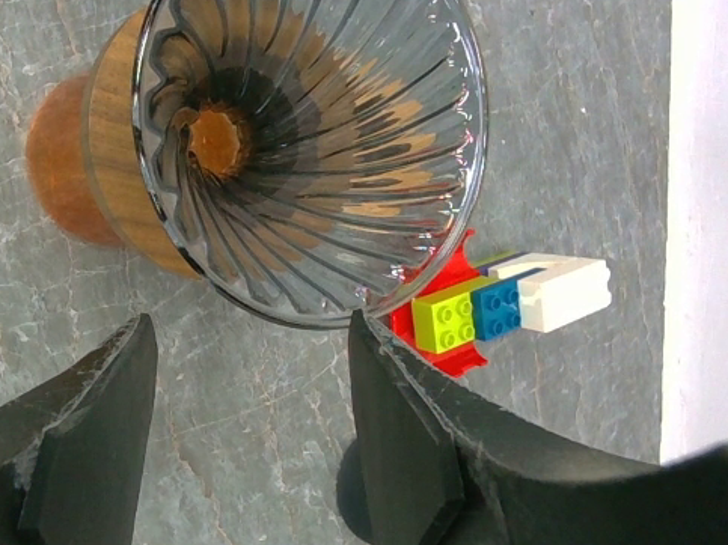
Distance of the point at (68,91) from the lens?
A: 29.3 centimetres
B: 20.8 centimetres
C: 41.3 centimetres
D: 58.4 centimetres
A
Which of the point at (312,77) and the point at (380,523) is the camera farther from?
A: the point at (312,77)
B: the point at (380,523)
A
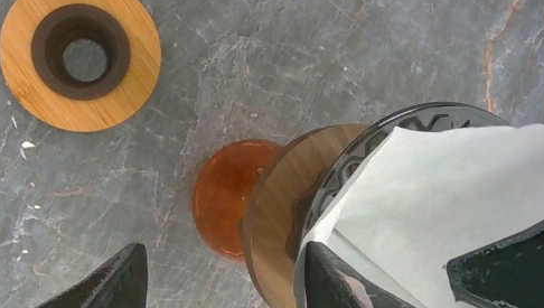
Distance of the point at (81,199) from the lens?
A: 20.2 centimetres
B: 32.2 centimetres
B
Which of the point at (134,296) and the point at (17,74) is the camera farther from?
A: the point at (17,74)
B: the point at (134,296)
A
